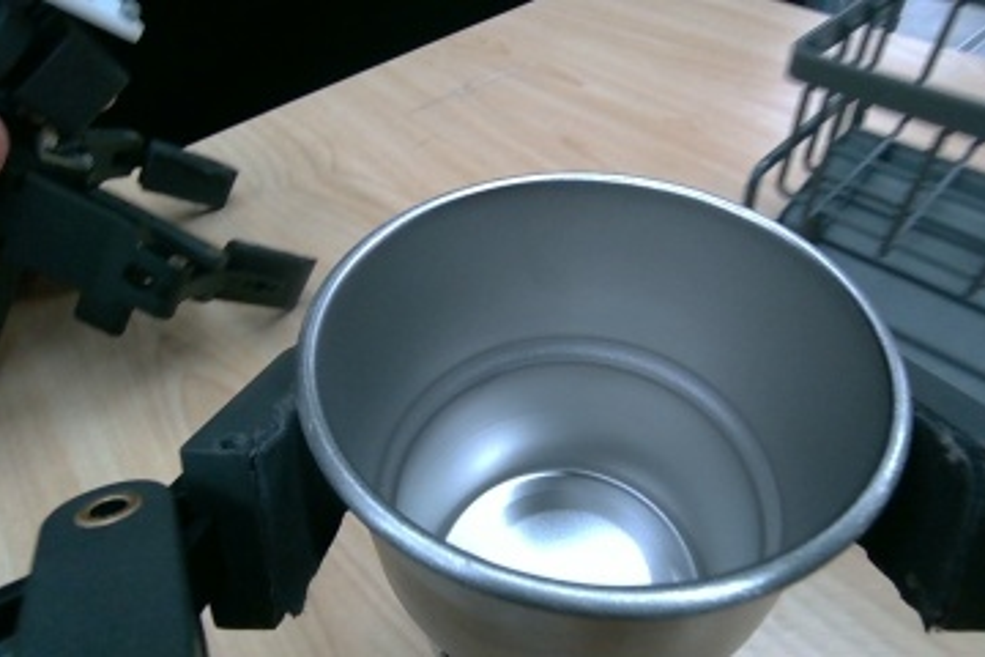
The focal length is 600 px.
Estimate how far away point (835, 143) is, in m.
0.248
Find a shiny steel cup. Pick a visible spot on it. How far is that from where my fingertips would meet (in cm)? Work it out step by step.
Where the fingertips would meet: at (579, 362), depth ≈ 11.2 cm
Shiny steel cup: at (597, 411), depth ≈ 12.6 cm
Forward = object depth - fingertip depth = 12.6 - 11.2 = 1.4 cm
Right of the fingertips ≈ 0.5 cm
Down from the fingertips ≈ 1.1 cm
Distance = sqrt(forward^2 + right^2 + down^2) = sqrt(1.4^2 + 0.5^2 + 1.1^2) = 1.8 cm
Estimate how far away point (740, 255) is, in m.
0.095
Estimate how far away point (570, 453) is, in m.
0.131
